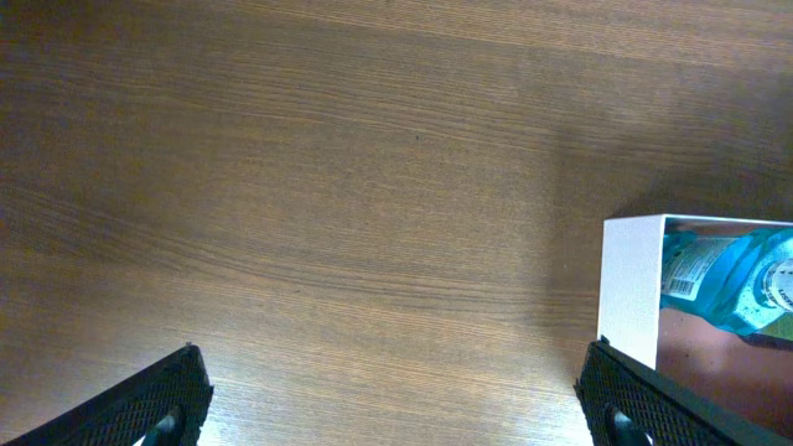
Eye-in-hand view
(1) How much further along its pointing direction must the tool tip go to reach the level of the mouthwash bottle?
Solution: It's 16.1 centimeters.
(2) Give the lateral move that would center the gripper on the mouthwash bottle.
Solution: My estimate is 22.7 centimeters to the right.
